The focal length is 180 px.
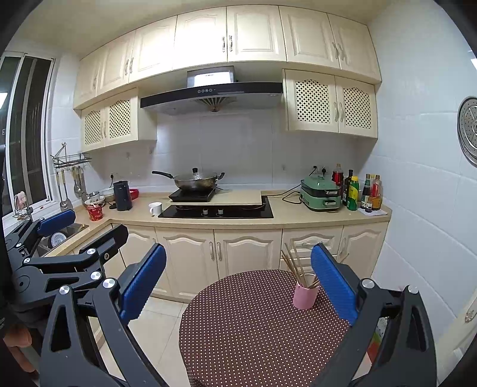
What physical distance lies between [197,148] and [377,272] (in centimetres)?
176.9

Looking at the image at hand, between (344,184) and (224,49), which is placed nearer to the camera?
(224,49)

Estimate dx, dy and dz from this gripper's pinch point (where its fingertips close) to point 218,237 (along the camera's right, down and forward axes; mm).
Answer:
(-117, 218, 922)

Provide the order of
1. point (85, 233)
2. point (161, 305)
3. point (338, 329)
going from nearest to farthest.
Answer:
point (338, 329) < point (85, 233) < point (161, 305)

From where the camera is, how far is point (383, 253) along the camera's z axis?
3.220 feet

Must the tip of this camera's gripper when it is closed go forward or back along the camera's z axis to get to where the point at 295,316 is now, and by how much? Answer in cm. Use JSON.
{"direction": "forward", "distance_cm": 34.8}

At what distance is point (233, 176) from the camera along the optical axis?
1524 mm

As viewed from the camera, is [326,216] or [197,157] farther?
[197,157]

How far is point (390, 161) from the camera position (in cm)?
92.6

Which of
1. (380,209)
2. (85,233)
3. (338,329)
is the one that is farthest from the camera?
(380,209)

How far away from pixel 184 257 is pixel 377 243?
4.448 feet

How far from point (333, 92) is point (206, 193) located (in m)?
1.12

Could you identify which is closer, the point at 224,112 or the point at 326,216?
the point at 326,216

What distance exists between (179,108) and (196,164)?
0.49 meters

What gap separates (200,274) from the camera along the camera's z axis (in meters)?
1.14

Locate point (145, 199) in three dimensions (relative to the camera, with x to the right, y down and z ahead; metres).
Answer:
(-0.824, 0.051, 1.496)

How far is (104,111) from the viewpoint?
3.710 ft

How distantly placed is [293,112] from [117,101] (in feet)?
4.38

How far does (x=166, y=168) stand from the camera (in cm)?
154.4

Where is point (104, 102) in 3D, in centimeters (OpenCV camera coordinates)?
(-113.5, -77.9, 110.8)

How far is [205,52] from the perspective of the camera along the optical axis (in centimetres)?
88.5

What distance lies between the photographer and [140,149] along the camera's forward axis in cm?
151.1

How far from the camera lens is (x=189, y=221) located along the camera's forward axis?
3.474 feet

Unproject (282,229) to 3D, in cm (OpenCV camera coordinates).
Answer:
(25.3, 20.0, 101.0)

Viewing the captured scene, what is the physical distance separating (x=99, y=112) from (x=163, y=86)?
620 mm

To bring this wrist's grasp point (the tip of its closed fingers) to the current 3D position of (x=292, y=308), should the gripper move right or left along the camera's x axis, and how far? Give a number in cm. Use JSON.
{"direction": "right", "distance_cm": 18.4}

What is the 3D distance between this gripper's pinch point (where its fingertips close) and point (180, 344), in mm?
496
